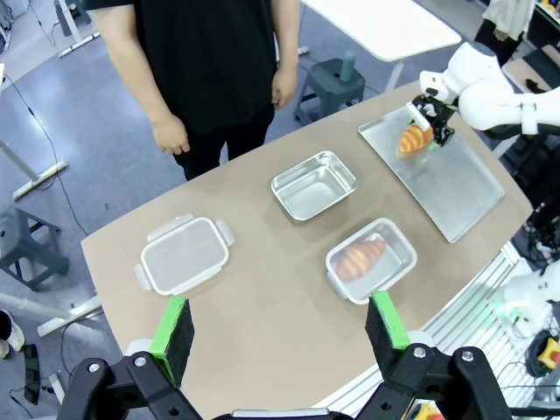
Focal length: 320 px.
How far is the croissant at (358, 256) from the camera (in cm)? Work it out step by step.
Real span ≈ 7.0 cm
Edge pixels: (348, 246), (370, 268)
Span in the image = √((370 − 348)² + (268 − 246)²) = 31 px
Distance = focal length × real span / span in the image = 320 × 7.0 / 31 = 72.3 cm
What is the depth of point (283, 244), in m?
0.717
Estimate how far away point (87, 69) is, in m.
2.187
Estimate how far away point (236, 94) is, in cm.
75.5
